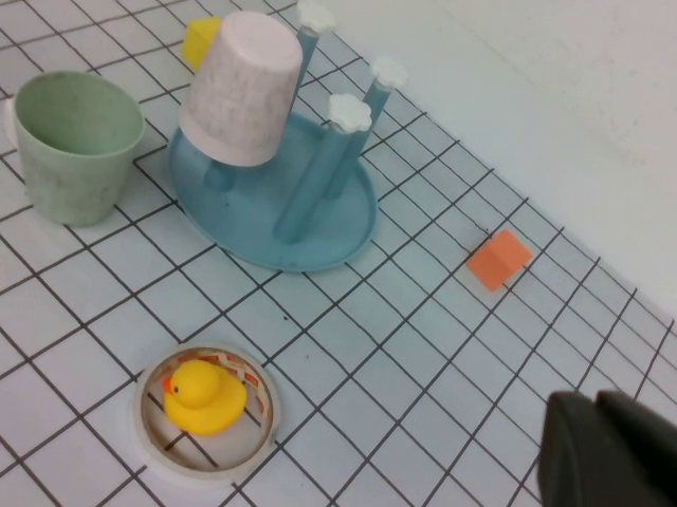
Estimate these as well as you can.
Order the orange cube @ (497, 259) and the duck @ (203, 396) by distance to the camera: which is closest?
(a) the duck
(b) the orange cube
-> a
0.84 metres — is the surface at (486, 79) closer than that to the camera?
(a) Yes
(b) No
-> a
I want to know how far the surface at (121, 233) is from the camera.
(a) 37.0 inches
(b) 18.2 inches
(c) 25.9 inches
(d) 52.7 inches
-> b
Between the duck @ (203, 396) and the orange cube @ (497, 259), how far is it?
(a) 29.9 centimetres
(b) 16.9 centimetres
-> a
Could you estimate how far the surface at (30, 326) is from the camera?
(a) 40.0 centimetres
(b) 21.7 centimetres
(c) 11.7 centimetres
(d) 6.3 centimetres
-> a
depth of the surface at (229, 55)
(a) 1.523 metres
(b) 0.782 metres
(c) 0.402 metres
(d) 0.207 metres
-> c
